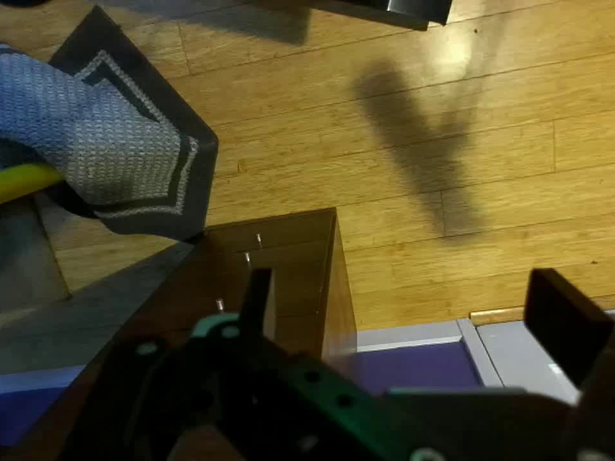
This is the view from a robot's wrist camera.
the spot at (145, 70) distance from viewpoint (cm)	131
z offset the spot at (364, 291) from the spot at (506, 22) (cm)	28
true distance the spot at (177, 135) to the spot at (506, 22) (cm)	89
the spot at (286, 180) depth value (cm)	138
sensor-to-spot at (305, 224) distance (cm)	127
